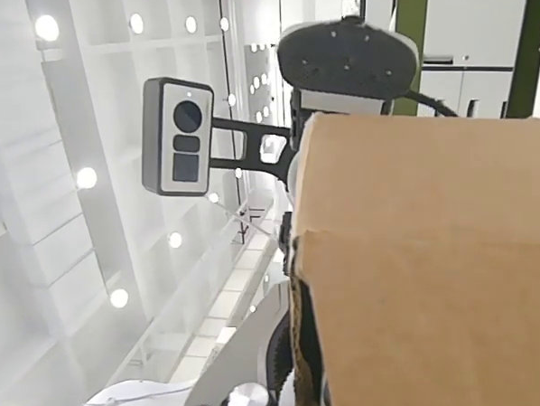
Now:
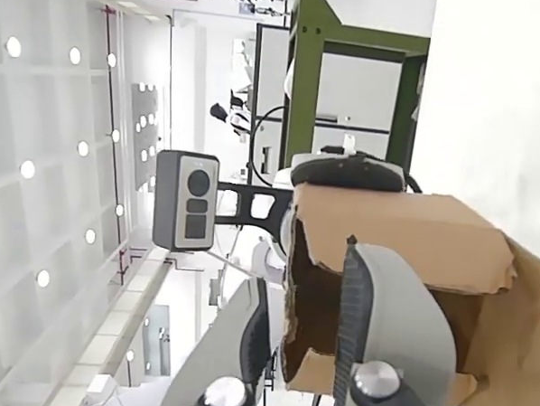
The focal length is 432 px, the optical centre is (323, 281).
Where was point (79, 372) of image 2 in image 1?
[208, 324]
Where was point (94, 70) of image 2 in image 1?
[209, 37]
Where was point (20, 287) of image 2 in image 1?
[156, 249]
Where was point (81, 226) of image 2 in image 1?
hidden
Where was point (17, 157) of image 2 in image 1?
hidden
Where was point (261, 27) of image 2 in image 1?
out of view
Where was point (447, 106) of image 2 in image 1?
out of view
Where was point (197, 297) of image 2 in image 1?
hidden
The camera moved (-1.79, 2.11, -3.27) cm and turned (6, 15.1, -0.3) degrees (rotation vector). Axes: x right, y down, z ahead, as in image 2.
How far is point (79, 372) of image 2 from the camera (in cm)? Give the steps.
Same point in image 1: (208, 324)
Lens distortion: too large to triangulate
Depth by eye ≈ 531.7 cm
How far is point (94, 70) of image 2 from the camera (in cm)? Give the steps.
Same point in image 1: (209, 37)
Lens distortion: too large to triangulate
Depth by eye ≈ 570.7 cm
